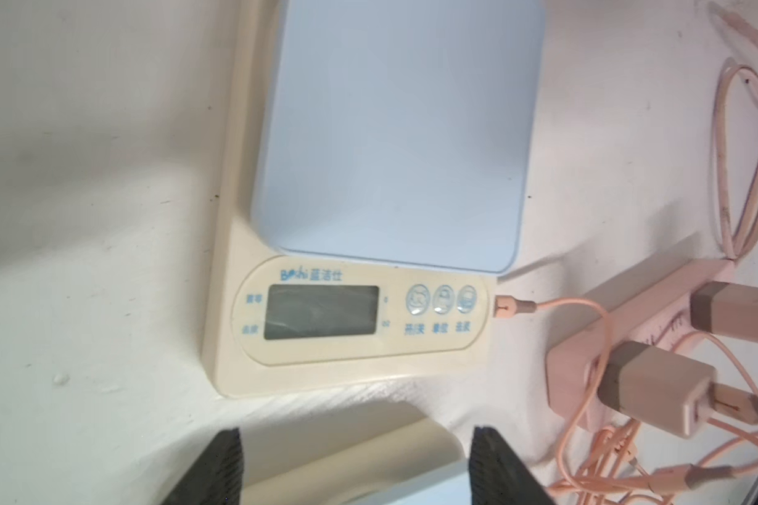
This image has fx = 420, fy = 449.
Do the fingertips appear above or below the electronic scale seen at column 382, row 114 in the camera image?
below

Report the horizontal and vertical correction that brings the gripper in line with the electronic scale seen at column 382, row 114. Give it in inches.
0.3in right, 2.0in up

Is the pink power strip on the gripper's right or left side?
right

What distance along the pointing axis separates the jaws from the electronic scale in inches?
3.6in

